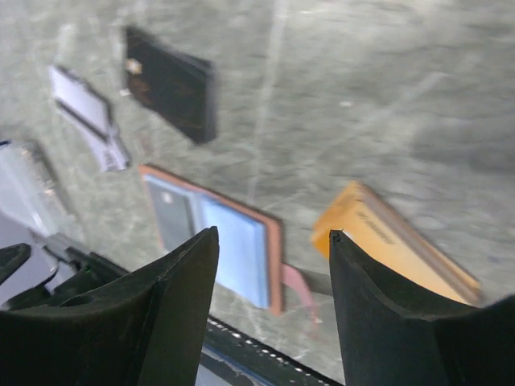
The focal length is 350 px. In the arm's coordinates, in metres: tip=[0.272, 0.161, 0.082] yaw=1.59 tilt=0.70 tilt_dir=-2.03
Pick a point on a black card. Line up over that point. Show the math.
Black card: pixel (170, 76)
Going straight down, the gripper lands at: (349, 171)
Offset right in the image ≈ -0.135 m
Offset up in the image ≈ 0.033 m
Image right, in the arm's axes = (cos(yaw), sin(yaw)) = (cos(1.59), sin(1.59)) = (-0.019, 1.000)
Image up, in the arm's axes = (-sin(yaw), cos(yaw)) = (-1.000, -0.019)
Move = offset right × image right + offset up × image up = -0.135 × (-0.019, 1.000) + 0.033 × (-1.000, -0.019) = (-0.030, -0.136) m
Goal = tip + move = (0.272, 0.161) + (-0.030, -0.136) = (0.242, 0.025) m
Length of the move = √((-0.030)² + (-0.136)²) = 0.139 m
Lined up to begin with (within 0.02 m)? 0.139 ≥ 0.02, so no
